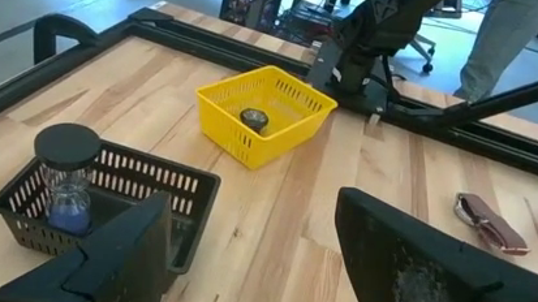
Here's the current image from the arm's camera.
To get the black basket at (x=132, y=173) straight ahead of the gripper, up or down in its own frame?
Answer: down
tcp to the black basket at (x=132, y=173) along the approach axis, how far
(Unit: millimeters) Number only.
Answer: 260
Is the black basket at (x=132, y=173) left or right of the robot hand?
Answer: left
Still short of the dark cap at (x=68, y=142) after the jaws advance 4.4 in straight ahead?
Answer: yes
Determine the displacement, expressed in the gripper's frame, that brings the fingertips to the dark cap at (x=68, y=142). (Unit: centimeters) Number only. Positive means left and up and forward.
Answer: (12.1, -5.6, 18.8)
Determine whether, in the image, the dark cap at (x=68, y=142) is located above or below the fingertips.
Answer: above
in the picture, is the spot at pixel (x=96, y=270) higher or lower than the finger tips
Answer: lower
